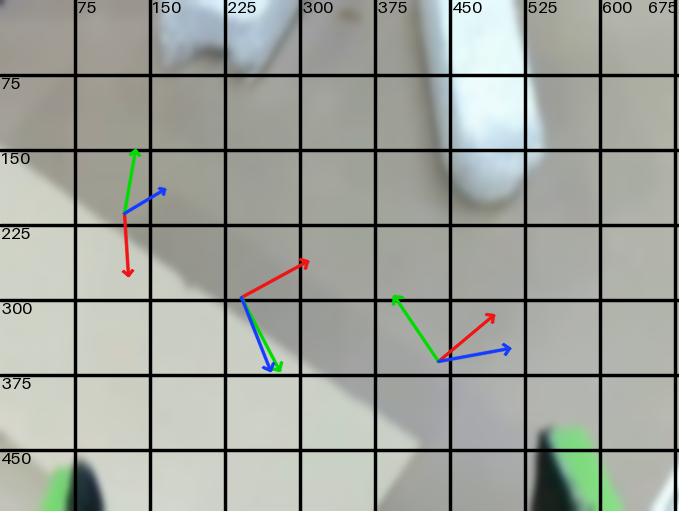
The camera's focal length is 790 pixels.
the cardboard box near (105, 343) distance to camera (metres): 0.383
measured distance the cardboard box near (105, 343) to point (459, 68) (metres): 0.257
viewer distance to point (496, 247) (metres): 0.508
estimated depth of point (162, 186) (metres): 0.522
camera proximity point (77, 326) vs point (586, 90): point (77, 326)
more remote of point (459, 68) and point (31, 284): point (459, 68)
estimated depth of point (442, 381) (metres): 0.484
